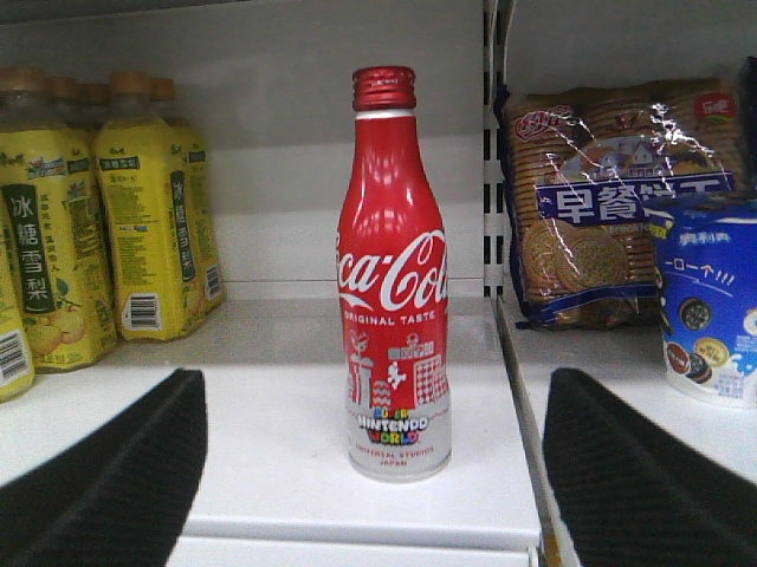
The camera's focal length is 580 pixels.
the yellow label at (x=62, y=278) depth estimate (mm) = 417
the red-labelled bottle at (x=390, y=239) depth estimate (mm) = 251
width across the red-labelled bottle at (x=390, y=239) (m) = 0.05
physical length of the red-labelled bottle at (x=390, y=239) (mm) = 186
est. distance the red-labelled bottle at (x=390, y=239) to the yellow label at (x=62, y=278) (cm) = 28
